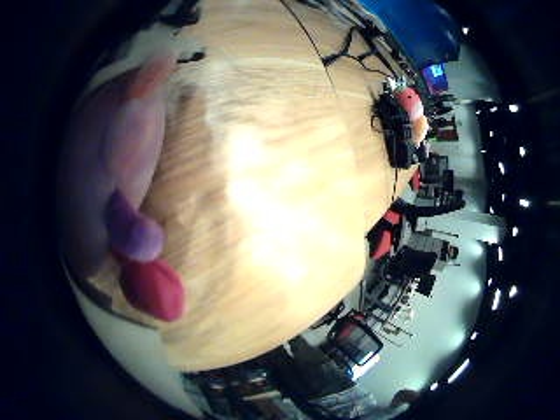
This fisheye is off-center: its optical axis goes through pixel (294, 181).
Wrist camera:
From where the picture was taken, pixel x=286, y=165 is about 10.1 centimetres away.
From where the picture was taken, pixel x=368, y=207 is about 25.7 centimetres away.
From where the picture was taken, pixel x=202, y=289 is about 7.5 centimetres away.
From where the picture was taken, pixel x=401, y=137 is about 23.9 centimetres away.
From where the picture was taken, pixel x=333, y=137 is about 12.4 centimetres away.
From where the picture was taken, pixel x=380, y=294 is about 181.5 centimetres away.
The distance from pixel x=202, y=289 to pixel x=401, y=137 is 42.6 centimetres.
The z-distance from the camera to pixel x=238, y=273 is 9.0 centimetres.
